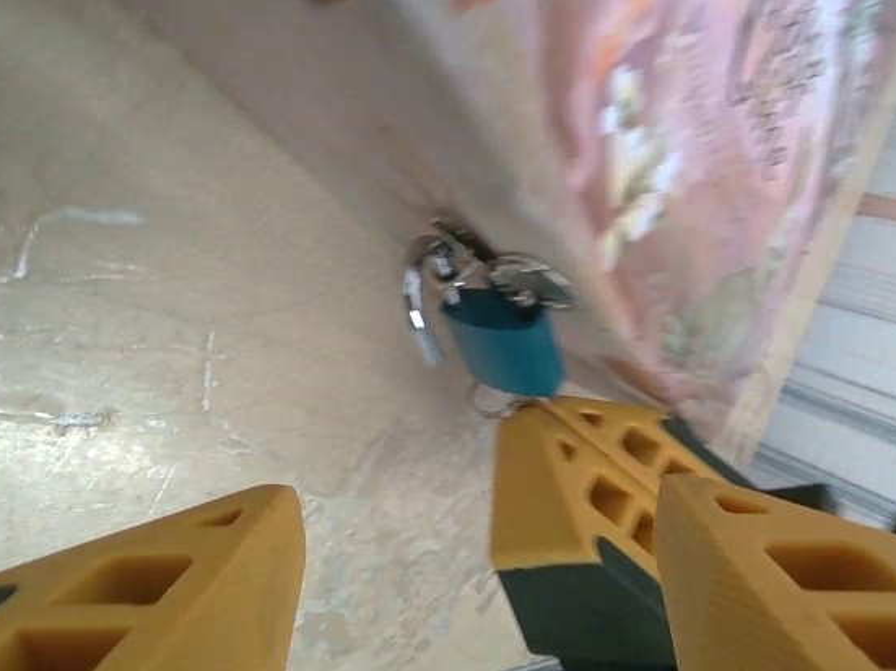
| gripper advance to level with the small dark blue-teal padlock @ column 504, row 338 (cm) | 5 |
